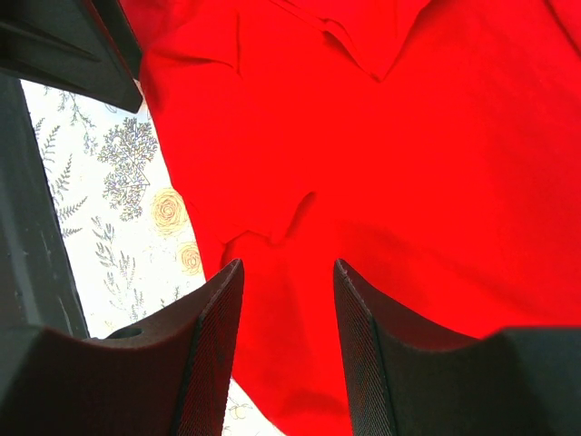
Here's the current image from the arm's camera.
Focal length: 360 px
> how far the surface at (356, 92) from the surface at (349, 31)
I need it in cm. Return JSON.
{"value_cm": 3.9}
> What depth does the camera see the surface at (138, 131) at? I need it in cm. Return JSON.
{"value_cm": 29.2}
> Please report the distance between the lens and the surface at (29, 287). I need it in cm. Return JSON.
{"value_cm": 32.0}
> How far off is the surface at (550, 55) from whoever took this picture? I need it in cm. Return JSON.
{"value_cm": 20.9}
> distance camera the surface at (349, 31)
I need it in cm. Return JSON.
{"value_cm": 23.3}
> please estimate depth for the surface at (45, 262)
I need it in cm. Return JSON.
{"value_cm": 31.6}
